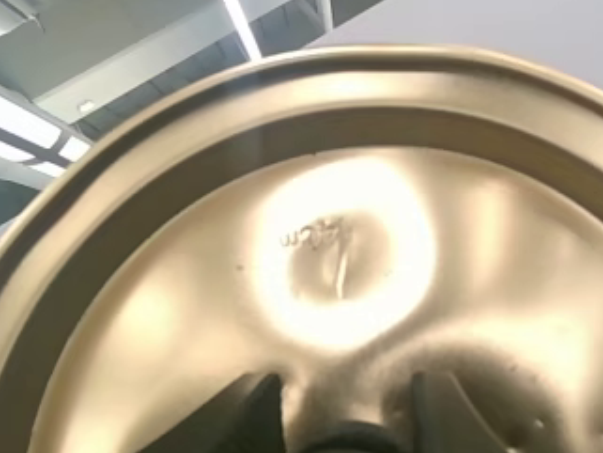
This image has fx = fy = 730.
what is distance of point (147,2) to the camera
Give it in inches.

Approx. 84.9in

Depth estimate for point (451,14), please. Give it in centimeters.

Approx. 43.7cm

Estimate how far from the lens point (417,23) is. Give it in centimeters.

Approx. 43.7cm

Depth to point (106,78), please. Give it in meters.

Approx. 2.476m

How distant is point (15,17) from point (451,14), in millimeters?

Approx. 1818mm

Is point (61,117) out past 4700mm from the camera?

No

